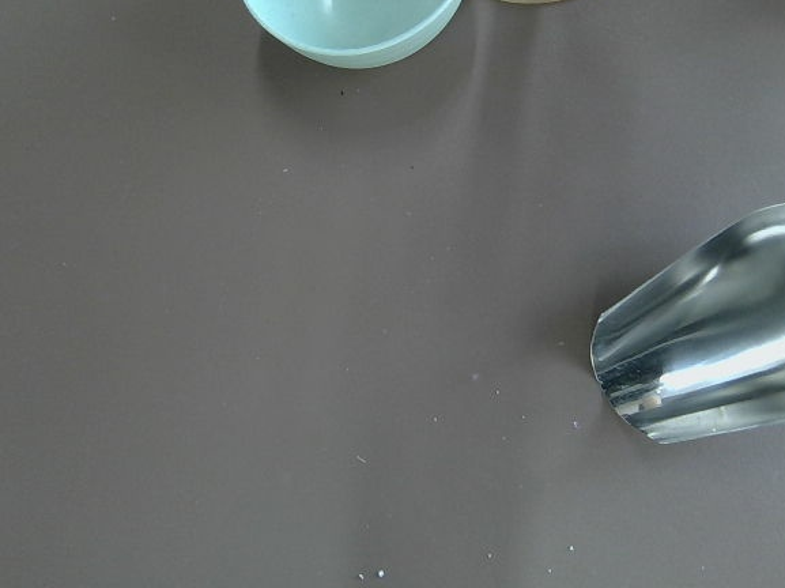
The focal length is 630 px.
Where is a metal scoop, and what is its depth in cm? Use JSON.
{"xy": [735, 328], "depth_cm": 30.0}
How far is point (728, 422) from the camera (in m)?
0.309
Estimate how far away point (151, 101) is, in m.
0.402
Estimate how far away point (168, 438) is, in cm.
36.8
